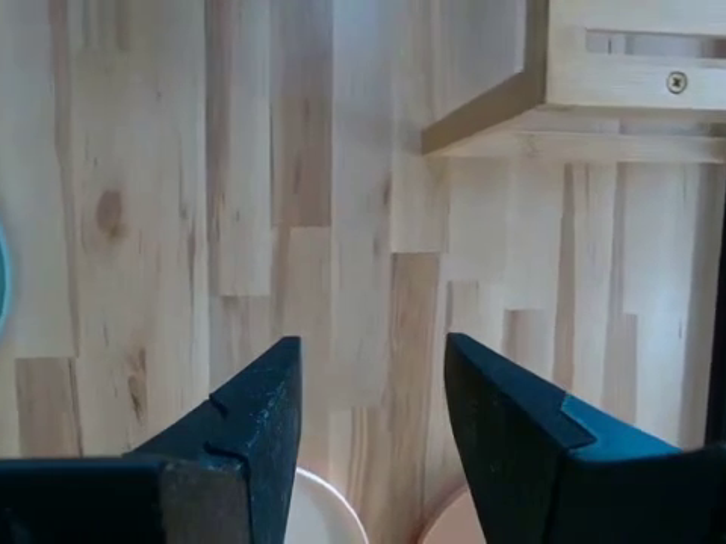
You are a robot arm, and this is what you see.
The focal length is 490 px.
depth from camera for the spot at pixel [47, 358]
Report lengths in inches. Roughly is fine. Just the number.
13
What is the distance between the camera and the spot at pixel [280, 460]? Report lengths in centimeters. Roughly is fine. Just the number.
8
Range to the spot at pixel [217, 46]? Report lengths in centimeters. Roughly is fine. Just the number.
33
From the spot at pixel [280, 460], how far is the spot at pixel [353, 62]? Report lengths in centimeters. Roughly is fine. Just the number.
32
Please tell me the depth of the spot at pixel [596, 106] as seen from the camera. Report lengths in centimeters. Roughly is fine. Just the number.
20
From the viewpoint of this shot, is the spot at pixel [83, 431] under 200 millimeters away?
No
